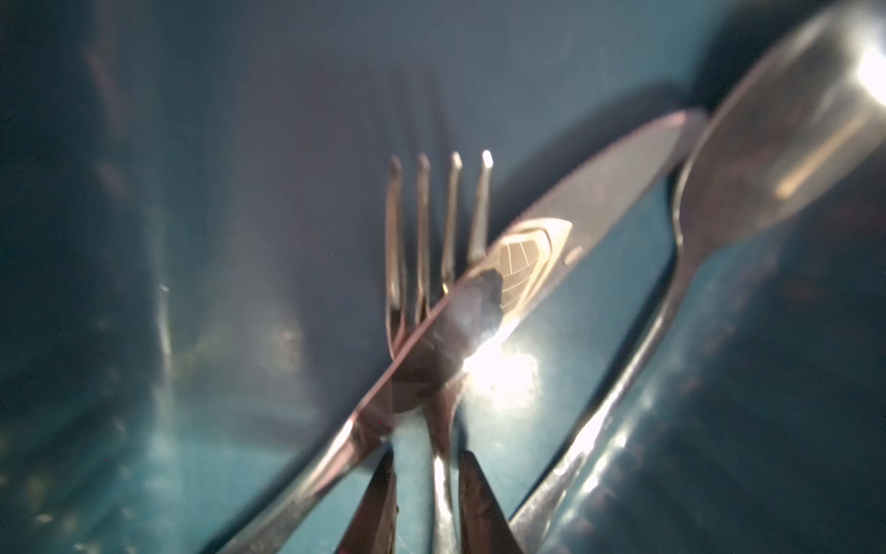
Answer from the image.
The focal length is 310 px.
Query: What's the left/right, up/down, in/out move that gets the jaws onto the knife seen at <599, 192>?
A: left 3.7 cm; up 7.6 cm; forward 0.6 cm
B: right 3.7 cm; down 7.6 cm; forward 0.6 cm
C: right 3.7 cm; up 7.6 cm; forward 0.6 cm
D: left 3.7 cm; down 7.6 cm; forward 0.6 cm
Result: C
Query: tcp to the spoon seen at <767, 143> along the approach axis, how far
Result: 0.6 cm
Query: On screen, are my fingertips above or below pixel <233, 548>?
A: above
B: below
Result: A
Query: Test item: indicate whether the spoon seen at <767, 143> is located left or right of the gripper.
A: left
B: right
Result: B
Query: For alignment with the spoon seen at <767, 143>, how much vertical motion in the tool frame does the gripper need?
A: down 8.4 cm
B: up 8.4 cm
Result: B
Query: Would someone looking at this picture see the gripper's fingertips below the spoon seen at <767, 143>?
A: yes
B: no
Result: A
